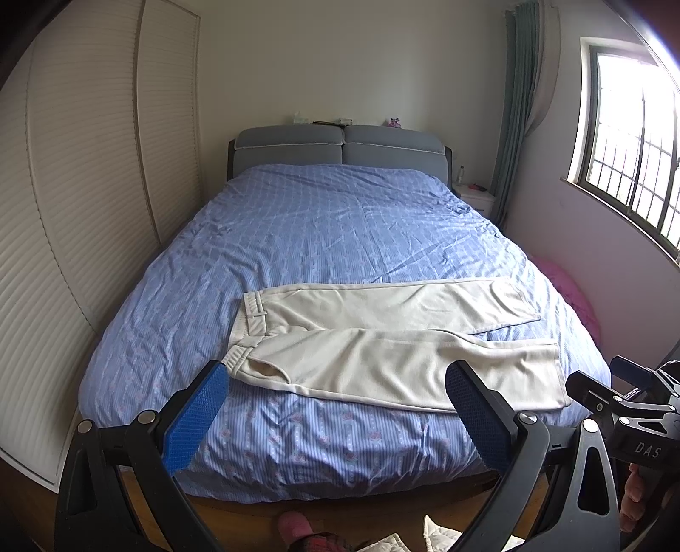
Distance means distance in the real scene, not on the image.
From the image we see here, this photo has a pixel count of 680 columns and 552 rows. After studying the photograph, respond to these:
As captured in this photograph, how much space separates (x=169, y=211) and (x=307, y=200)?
1234 millimetres

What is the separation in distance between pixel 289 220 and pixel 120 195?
44.30 inches

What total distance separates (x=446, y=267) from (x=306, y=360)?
626 millimetres

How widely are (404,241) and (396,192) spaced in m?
0.666

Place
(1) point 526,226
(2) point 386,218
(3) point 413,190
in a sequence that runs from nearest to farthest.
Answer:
(2) point 386,218 → (3) point 413,190 → (1) point 526,226

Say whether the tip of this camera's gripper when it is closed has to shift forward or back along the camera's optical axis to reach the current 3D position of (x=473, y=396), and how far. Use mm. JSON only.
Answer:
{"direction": "back", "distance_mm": 45}

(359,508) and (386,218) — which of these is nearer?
(359,508)

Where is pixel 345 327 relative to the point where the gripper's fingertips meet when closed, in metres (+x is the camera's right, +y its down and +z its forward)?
(0.023, 0.063, 0.518)

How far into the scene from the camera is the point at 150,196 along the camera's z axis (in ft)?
4.657

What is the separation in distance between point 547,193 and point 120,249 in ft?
9.970

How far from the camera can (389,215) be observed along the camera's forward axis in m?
1.218

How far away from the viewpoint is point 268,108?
1.846 metres

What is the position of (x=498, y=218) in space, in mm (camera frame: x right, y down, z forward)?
(1529, -659, 2059)

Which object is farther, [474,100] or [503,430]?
[474,100]

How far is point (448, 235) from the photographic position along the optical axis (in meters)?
1.104

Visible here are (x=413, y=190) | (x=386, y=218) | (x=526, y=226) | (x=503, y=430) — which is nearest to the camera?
(x=503, y=430)

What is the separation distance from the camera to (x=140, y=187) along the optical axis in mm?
1288

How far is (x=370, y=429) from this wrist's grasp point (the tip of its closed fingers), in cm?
41.7

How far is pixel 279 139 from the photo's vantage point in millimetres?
1800

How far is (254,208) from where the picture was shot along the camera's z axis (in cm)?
126.7

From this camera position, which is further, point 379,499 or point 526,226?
point 526,226

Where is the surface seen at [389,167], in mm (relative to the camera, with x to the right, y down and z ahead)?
(408, -930, 1841)

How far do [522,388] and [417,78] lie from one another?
2.416 metres

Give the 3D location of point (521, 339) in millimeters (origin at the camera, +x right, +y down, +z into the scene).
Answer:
(540, 150, 614)

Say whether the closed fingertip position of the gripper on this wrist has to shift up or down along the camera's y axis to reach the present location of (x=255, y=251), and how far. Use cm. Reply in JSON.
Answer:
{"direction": "up", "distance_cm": 16.9}

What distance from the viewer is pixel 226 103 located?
1775 millimetres

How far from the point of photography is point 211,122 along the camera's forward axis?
186.2 cm
